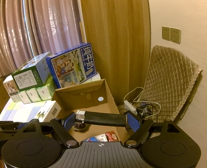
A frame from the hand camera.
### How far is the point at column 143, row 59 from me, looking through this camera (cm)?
around 80 cm

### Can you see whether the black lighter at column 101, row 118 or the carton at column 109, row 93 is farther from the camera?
the carton

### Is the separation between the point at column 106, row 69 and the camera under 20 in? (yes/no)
no

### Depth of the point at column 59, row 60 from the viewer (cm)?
around 49 cm

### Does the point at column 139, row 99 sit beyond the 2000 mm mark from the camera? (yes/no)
no

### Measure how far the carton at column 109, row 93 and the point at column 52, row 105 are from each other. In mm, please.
around 191 mm

